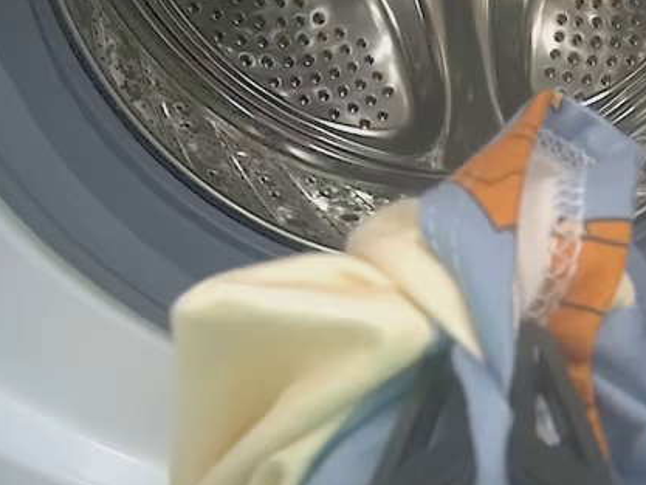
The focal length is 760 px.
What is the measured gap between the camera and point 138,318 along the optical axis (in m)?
0.310

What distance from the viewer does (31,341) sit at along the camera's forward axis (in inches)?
12.48

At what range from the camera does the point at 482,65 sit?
54.9cm

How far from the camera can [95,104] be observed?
310 millimetres

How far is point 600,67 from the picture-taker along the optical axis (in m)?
0.526

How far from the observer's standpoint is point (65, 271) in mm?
299

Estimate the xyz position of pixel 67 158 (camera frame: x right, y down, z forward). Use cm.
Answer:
(-8.2, -2.8, 27.7)

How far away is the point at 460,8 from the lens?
1.755 ft

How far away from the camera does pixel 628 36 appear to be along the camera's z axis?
0.513 metres

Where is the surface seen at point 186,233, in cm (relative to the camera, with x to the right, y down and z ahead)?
(-5.1, -0.3, 31.9)

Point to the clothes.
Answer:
(515, 293)

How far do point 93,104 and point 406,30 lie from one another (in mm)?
298
